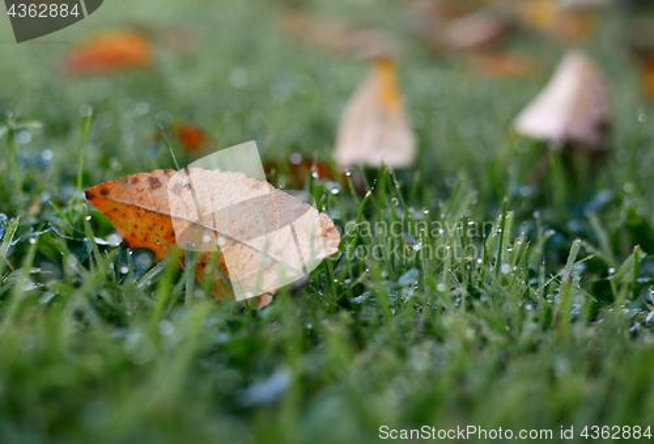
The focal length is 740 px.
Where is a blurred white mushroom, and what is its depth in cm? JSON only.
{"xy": [377, 123], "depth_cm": 25.6}
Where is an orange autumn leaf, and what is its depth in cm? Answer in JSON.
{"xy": [217, 228], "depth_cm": 17.5}
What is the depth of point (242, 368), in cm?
15.2
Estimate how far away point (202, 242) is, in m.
0.174
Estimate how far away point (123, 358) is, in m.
0.144
